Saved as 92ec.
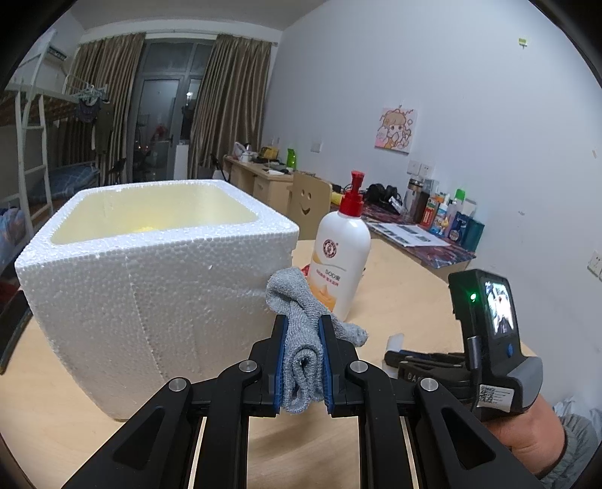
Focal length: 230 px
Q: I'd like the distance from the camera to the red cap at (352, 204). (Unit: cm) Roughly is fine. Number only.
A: 25
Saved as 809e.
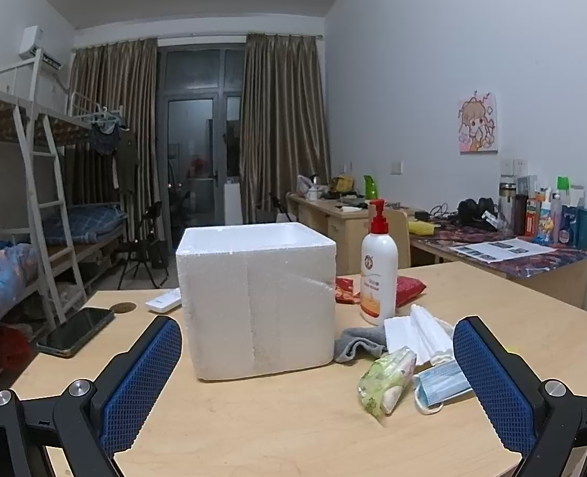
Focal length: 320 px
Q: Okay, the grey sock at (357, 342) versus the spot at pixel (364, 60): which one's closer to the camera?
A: grey sock at (357, 342)
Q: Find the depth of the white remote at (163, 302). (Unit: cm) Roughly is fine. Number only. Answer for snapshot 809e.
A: 53
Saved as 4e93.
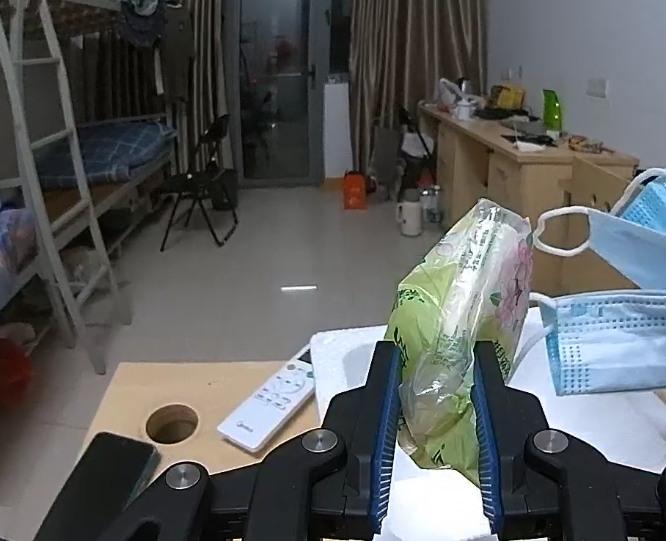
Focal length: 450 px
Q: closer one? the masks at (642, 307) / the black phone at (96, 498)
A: masks
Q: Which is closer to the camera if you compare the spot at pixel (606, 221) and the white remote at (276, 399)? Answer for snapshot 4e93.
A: spot at pixel (606, 221)
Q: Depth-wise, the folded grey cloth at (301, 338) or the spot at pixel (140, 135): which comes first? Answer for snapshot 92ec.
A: folded grey cloth at (301, 338)
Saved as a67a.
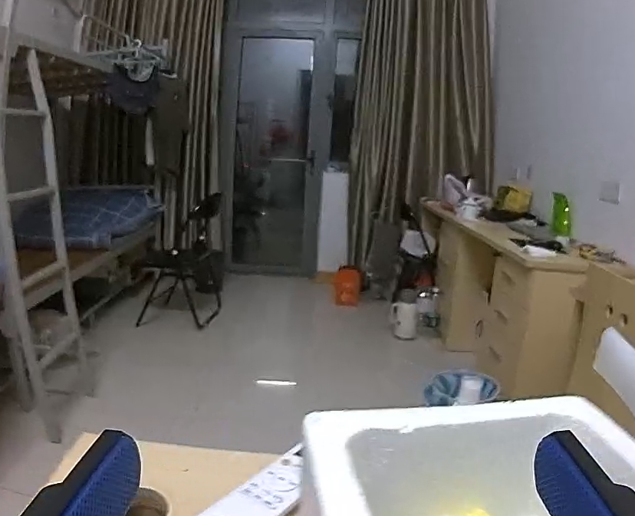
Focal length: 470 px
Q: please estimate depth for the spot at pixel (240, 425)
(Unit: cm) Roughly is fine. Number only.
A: 166
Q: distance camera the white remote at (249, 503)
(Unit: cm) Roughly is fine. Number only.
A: 33
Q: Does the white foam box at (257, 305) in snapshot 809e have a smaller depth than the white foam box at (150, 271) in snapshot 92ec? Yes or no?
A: no
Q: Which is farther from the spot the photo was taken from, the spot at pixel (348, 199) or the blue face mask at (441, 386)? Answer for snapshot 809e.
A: spot at pixel (348, 199)
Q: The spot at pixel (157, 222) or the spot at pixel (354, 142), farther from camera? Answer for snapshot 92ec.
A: spot at pixel (354, 142)
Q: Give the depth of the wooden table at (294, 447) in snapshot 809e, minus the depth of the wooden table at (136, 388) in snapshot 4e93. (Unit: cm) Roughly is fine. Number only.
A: -21
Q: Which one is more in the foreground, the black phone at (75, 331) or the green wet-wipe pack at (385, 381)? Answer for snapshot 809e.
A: green wet-wipe pack
